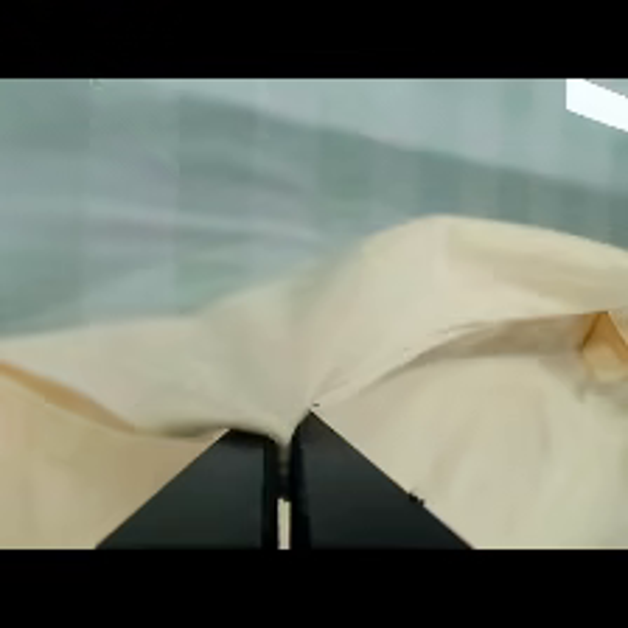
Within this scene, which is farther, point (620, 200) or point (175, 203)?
point (620, 200)

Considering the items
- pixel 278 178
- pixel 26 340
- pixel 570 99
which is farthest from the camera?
pixel 570 99

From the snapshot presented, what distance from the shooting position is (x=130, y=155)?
27.2 cm

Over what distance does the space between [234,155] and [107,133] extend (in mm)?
59

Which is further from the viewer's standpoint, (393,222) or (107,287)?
(393,222)

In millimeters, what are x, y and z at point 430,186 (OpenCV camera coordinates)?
(80, -80, 389)

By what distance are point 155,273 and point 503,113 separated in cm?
27.4

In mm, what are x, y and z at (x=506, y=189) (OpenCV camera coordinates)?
(139, -88, 438)

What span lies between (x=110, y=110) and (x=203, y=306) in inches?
3.46

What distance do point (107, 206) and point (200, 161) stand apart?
49 mm

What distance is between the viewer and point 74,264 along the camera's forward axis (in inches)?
10.12

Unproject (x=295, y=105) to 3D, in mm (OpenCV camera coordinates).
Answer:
(2, -106, 323)

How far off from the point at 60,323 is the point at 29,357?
18mm

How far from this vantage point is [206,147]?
292 millimetres

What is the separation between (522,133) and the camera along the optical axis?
0.451 m

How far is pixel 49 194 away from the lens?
0.250 metres

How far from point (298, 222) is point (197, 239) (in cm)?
5.9

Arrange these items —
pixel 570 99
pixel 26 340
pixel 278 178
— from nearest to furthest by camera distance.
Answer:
pixel 26 340
pixel 278 178
pixel 570 99

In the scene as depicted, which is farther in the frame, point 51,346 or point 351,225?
point 351,225

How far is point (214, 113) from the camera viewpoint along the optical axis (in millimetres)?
295

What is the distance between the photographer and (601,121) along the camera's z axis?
1.702ft

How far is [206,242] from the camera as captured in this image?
294 millimetres

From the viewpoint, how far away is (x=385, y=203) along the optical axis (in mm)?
365
